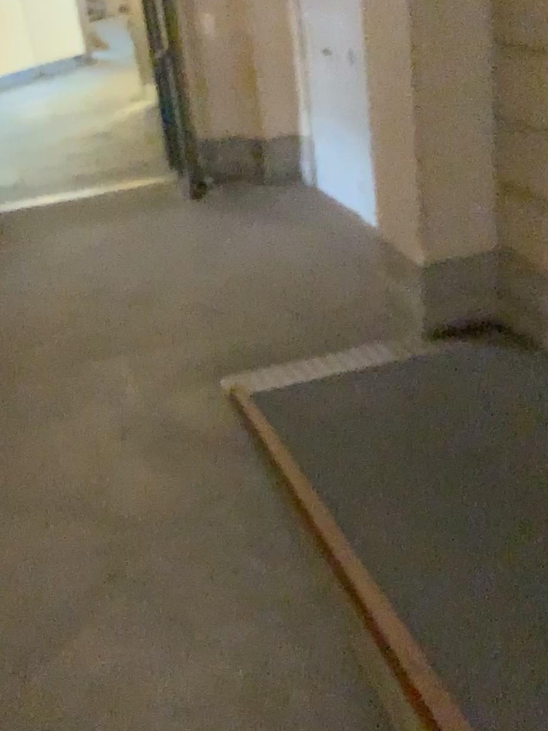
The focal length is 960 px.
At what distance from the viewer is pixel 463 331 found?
4.37m

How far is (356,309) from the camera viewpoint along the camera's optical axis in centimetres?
475

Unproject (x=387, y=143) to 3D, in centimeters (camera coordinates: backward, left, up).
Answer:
(-415, -48, 94)

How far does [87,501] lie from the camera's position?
135 inches

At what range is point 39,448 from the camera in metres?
3.86

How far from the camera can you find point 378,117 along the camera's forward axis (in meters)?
4.14

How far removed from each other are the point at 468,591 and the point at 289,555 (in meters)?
0.72

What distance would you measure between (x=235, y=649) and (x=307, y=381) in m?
1.61

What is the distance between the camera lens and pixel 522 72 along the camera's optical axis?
12.2ft

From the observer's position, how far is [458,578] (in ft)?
8.11

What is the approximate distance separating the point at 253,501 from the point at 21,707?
1.08 m

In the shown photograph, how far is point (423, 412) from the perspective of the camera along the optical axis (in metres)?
3.56

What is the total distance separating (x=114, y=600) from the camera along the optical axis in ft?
9.46

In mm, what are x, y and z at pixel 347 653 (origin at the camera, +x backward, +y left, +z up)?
(-2525, -194, -762)

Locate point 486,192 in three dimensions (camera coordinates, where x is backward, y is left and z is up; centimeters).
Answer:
(-424, -92, 75)
